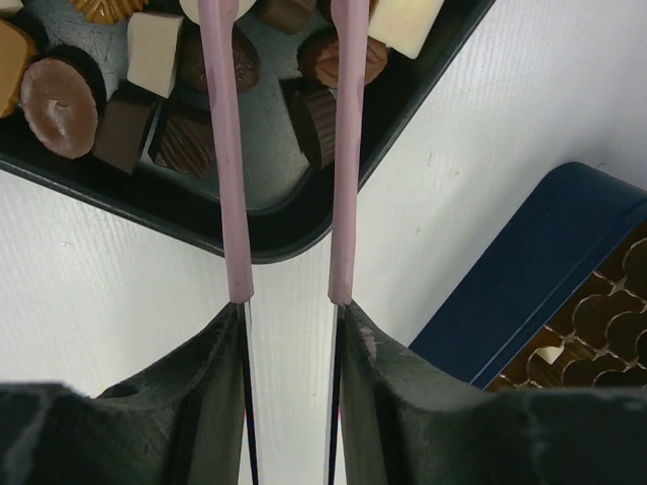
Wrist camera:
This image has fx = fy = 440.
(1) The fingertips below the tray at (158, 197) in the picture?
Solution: Yes.
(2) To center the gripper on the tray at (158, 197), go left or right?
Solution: Left.
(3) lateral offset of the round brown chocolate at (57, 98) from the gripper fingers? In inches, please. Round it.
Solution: Left by 3 in.
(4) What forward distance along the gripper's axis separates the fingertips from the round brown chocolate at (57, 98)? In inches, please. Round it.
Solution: 2 in.
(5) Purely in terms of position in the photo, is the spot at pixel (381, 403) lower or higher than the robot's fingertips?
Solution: Lower.
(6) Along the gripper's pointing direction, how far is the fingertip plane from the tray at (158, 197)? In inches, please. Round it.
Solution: 2 in.
